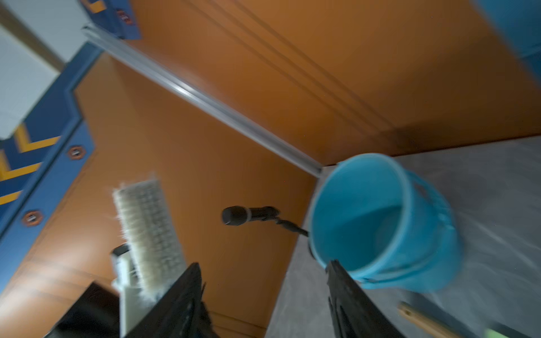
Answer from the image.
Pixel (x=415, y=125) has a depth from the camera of 16.1 in.
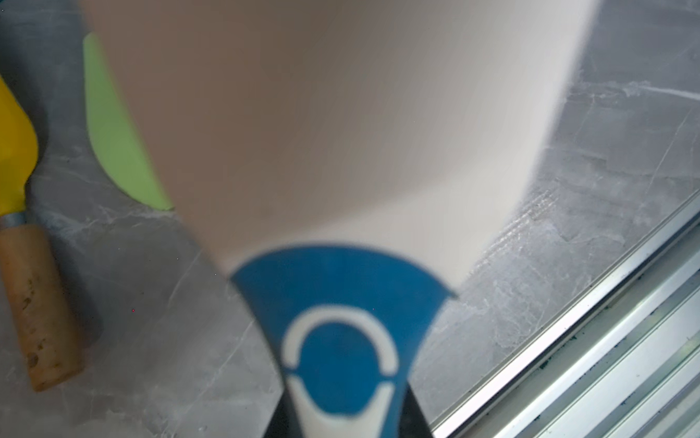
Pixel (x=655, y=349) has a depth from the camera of 9.3 in.
